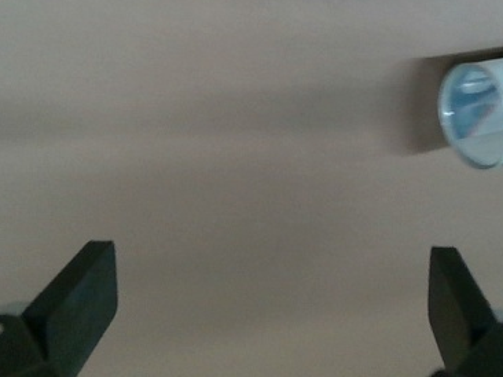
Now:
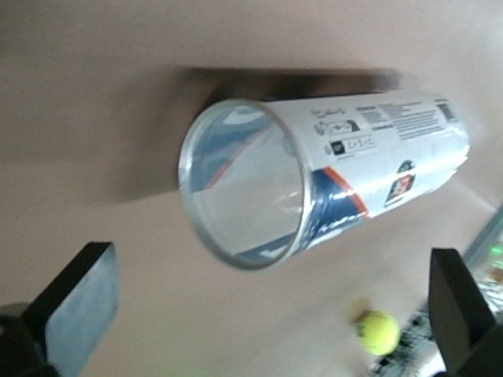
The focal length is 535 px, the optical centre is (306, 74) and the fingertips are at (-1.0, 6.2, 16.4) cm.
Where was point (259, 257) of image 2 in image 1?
[492, 162]
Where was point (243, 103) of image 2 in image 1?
[469, 68]
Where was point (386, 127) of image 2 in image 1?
out of view
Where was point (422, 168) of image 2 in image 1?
out of view
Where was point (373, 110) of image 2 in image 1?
out of view
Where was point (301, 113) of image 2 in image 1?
[501, 61]
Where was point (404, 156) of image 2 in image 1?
out of view
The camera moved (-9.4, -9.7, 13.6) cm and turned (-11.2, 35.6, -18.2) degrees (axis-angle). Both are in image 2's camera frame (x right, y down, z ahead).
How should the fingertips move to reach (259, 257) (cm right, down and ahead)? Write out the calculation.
Match in image 1: (492, 162)
Lens distortion: small
Corrected for the turn = (492, 162) rotated by (11.2, -35.6, 18.2) degrees = (133, 54)
Shift in y = 54 - 257 = -203 px
Pixels from centre = 54 - 74 = -20 px
Depth = (focal length * move down - pixels from centre * move ahead) / shift = (535 * (-9.7) - (-20) * 13.6) / (-203) = (-5189.5 - (-272)) / (-203) = -4917.5 / (-203) = 24.2 cm
Right of the camera = (x - centre x) * depth / focal length = (259 - 306) * 24.2 / 535 = -2.1 cm
Down from the camera = (y - centre y) * depth / focal length = (257 - 74) * 24.2 / 535 = 8.3 cm
Offset = (right, down, depth) - fingertips = (-2.1, 8.3, 24.2) - (-1.0, 6.2, 16.4) = (-1.1, 2.1, 7.8) cm
Would the fingertips close on that exact spot? no
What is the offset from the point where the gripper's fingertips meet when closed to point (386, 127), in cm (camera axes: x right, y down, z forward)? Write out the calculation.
Match in image 1: out of view, so can't triangulate
Depth by eye ~ 28.9 cm
Right of the camera = (x - centre x) * depth / focal length = (386 - 306) * 28.9 / 535 = 4.3 cm
Down from the camera = (y - centre y) * depth / focal length = (127 - 74) * 28.9 / 535 = 2.9 cm
Offset = (right, down, depth) - fingertips = (4.3, 2.9, 28.9) - (-1.0, 6.2, 16.4) = (5.3, -3.3, 12.5) cm
Would the fingertips close on that exact spot? no
